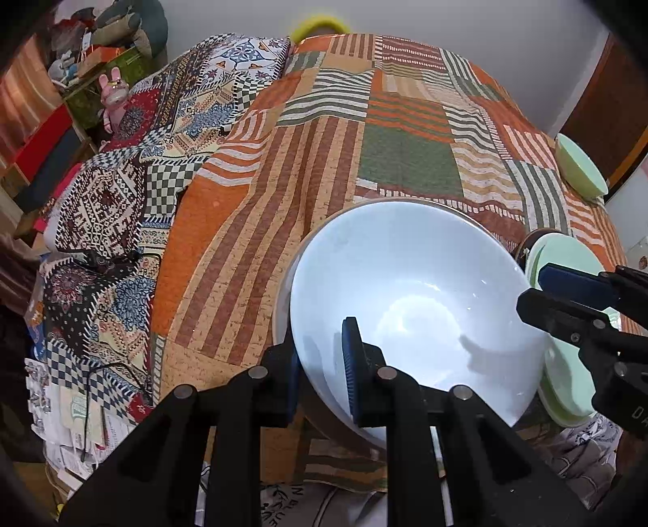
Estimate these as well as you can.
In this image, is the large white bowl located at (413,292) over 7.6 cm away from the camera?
yes

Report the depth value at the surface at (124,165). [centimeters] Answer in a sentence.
In camera coordinates, the surface at (124,165) has a depth of 34.2 cm.

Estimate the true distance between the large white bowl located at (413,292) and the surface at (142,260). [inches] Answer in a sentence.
Between the large white bowl located at (413,292) and the surface at (142,260), the distance is 16.1 in.

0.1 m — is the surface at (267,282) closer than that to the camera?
no

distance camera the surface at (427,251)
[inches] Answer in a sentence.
The camera sees the surface at (427,251) at a depth of 5.8 in.

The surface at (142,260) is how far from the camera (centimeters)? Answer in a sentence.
The z-distance from the camera to the surface at (142,260) is 33.8 cm.

